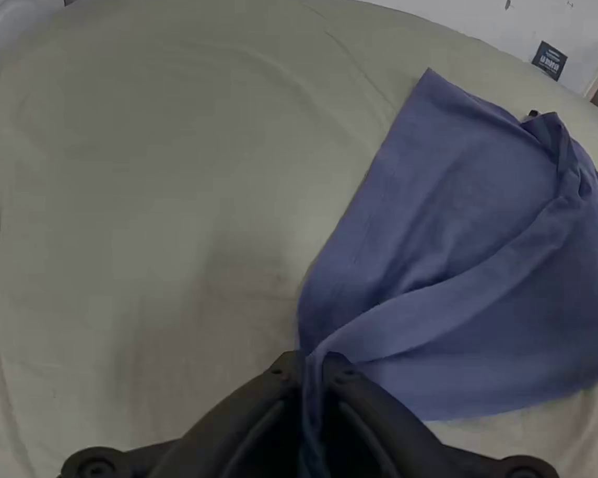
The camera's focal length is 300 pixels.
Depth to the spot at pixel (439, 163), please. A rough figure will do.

0.24 m

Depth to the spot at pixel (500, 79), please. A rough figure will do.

0.47 m

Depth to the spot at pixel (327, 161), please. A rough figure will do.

0.23 m

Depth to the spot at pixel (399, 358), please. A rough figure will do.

0.15 m

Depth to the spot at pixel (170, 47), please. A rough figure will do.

0.33 m

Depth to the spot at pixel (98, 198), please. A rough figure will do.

0.18 m

